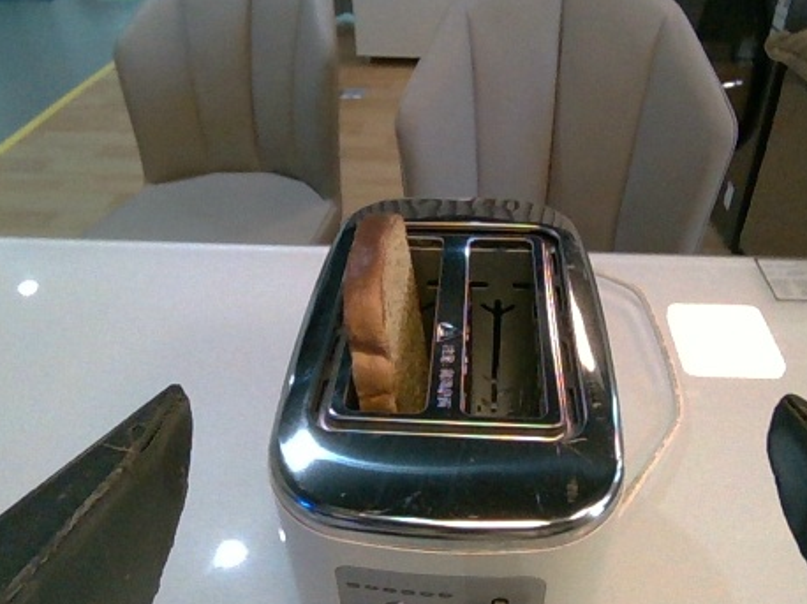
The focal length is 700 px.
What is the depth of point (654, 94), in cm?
107.8
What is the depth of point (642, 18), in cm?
106.6
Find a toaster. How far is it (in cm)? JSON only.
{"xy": [443, 527], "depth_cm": 26.8}
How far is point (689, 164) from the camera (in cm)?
105.8
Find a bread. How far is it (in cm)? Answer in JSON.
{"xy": [379, 289], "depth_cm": 33.0}
